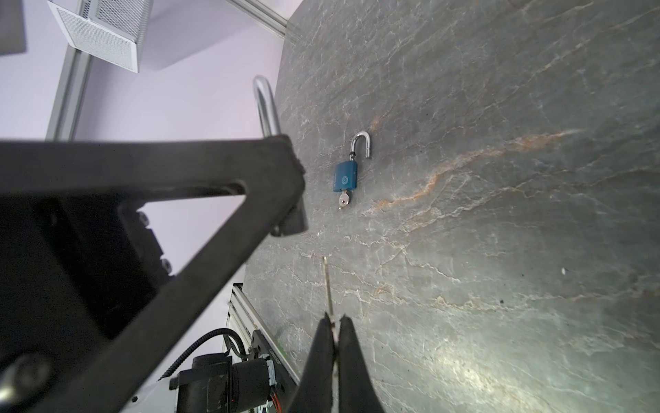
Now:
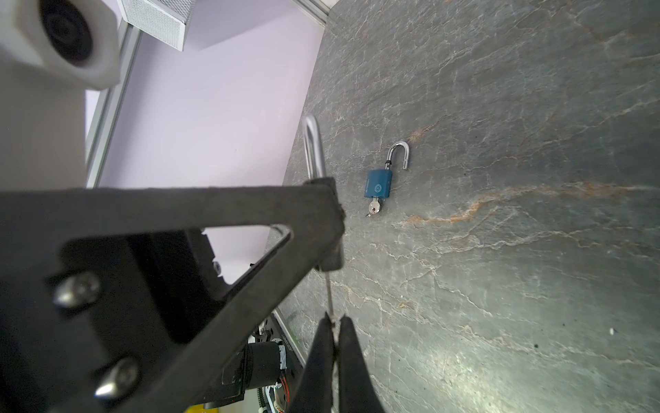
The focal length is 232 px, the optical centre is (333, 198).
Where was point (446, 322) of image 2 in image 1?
[420, 298]
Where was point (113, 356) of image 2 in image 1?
on the gripper
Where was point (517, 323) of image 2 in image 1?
[483, 283]
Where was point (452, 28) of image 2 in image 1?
[395, 20]
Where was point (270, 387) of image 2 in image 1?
[262, 407]
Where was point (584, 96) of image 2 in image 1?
[512, 60]
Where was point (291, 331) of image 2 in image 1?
[278, 344]
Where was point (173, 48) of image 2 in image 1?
[128, 70]
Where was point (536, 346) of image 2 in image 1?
[502, 301]
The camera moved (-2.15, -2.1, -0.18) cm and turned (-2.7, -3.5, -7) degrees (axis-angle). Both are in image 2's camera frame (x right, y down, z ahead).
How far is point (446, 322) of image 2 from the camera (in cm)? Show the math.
Match in image 1: (420, 298)
Lens distortion: small, but non-square pixels can throw off triangulation
Estimated depth ≈ 21.1 cm
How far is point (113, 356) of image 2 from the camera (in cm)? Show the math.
Match in image 1: it moves with the camera, so can't triangulate
Estimated depth ≈ 5.3 cm
